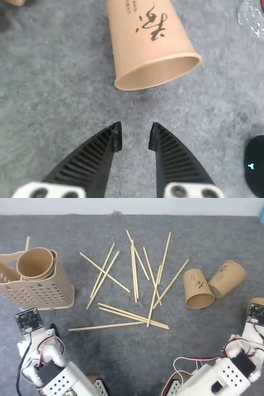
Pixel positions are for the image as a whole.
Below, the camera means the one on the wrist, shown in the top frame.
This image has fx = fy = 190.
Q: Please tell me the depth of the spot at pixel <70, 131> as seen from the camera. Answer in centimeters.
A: It's about 17 cm away.
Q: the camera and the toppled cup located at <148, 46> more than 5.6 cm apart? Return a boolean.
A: True
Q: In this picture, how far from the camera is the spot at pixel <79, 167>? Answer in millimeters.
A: About 89 mm from the camera.
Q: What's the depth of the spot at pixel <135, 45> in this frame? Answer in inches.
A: It's 5 in away.
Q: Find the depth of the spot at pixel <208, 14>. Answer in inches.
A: Maybe 10 in.
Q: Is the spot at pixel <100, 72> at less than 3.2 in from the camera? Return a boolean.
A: False
